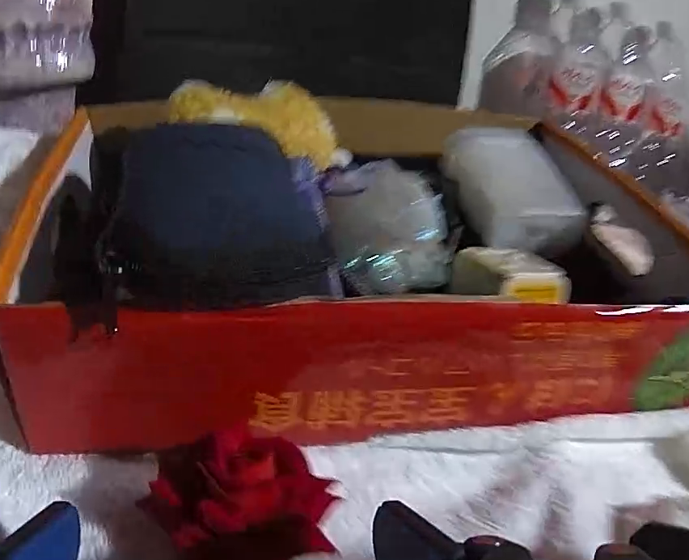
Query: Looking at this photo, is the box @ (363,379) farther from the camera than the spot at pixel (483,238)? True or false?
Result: False
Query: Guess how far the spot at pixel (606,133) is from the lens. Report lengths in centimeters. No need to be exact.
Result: Around 56 centimeters
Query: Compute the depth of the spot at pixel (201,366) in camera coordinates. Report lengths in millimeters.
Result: Around 182 millimeters
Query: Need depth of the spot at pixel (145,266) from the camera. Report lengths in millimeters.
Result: Around 165 millimeters
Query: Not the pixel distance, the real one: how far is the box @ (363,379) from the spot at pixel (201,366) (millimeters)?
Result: Around 54 millimeters
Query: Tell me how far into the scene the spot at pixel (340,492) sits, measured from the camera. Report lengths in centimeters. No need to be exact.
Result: Around 20 centimeters
